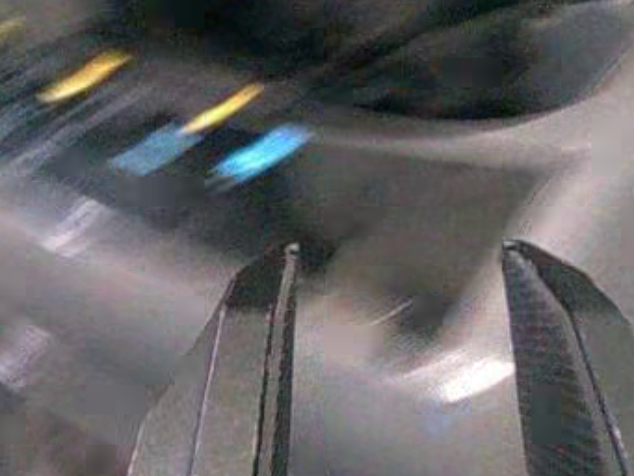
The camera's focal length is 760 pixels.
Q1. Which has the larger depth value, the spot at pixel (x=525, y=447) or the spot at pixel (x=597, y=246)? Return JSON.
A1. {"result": "spot at pixel (x=597, y=246)"}

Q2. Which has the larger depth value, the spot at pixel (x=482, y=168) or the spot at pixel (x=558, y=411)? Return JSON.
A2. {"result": "spot at pixel (x=482, y=168)"}

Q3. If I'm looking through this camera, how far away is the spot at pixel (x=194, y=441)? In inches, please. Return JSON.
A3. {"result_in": 2.9}

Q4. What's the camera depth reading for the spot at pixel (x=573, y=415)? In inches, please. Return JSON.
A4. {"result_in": 3.2}

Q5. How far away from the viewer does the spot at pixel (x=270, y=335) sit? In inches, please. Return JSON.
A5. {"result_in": 3.4}

